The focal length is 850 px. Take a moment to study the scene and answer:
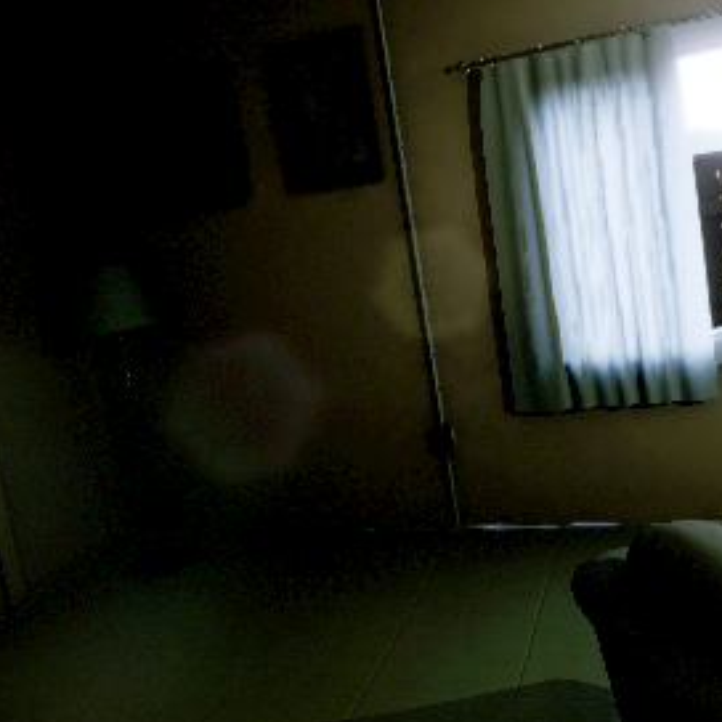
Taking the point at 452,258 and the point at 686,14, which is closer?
the point at 686,14

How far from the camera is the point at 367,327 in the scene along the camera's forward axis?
4.09 meters

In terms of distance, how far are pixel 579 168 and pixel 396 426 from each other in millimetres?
1472

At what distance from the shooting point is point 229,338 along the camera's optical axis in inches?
171

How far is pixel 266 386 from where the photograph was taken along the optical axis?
4.34 metres

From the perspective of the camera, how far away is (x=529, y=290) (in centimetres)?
373

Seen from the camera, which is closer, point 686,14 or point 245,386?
point 686,14

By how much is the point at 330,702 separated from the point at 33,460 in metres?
2.09

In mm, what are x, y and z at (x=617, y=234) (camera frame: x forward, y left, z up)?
(3586, -1082, 538)

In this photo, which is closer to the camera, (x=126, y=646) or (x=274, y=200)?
(x=126, y=646)

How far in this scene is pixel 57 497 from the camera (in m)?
4.28

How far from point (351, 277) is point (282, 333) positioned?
472 millimetres

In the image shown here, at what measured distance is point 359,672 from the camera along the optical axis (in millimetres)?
2983

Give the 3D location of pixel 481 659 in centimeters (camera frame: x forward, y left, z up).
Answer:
(294, -41, -102)

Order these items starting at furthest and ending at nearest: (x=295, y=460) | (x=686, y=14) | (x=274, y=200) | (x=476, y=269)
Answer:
1. (x=295, y=460)
2. (x=274, y=200)
3. (x=476, y=269)
4. (x=686, y=14)

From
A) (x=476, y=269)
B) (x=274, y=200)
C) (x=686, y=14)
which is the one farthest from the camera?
(x=274, y=200)

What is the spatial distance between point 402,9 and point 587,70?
871 millimetres

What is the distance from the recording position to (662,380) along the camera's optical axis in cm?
364

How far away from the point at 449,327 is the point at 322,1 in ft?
5.26

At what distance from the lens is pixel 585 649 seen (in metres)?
2.90

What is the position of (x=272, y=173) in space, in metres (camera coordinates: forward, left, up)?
(4.08, 0.43, 0.91)

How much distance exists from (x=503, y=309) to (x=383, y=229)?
673mm

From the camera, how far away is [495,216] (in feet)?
12.2
